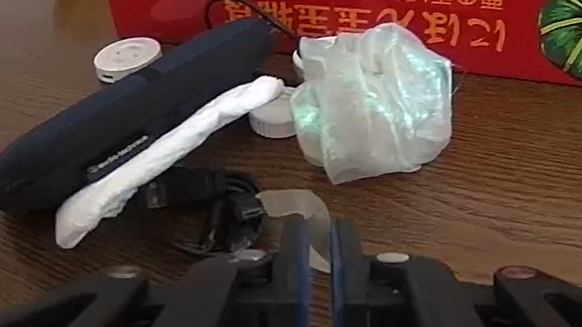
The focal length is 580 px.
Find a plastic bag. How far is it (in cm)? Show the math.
Pixel: (370, 109)
Edge pixels: (293, 115), (451, 88)
Apparent size = sqrt((451 - 293)**2 + (115 - 88)**2) = 160 px
Physical size ~ 6.0 cm
Distance from the camera = focal length * physical size / apparent size = 580 * 6.0 / 160 = 21.8 cm
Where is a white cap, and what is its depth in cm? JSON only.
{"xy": [119, 56], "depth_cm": 32.3}
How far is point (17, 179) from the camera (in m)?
0.186
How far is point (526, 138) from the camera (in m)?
0.249
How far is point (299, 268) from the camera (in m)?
0.101
